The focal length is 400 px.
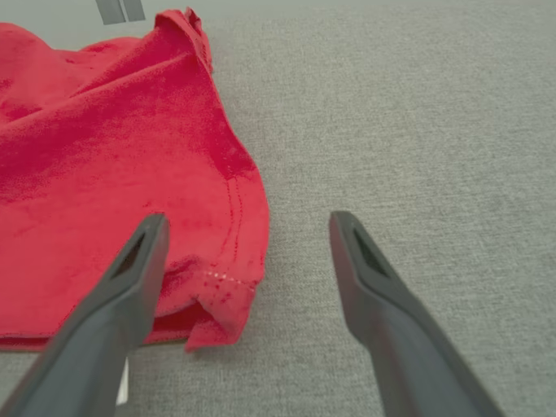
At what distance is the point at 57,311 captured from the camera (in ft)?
0.482

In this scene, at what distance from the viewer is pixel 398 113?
0.241 metres

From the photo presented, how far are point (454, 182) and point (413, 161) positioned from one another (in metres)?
0.022

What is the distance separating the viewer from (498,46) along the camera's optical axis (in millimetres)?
296

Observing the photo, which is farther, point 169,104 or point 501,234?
point 169,104

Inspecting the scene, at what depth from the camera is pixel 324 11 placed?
0.360 meters

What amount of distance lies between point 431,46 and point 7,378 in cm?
31.9

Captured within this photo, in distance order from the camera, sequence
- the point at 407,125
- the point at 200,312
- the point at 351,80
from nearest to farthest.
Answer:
the point at 200,312, the point at 407,125, the point at 351,80

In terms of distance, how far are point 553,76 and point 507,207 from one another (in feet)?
0.433

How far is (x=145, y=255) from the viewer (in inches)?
3.49

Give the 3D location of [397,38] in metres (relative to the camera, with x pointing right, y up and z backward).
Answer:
(0.090, 0.128, -0.310)

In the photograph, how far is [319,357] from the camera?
15.2 centimetres

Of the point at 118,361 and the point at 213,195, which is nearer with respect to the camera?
the point at 118,361

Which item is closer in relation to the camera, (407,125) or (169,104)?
(169,104)

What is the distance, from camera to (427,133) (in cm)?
22.8

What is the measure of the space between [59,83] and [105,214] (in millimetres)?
103

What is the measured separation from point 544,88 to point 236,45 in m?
0.209

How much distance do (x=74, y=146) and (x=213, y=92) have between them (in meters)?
0.077

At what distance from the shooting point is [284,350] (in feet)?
0.505

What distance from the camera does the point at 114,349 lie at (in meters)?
0.071

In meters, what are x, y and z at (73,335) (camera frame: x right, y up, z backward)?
(-0.035, -0.022, -0.067)

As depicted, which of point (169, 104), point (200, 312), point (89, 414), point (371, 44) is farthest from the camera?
point (371, 44)

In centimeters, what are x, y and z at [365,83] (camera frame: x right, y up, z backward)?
(5.6, 8.1, -26.3)
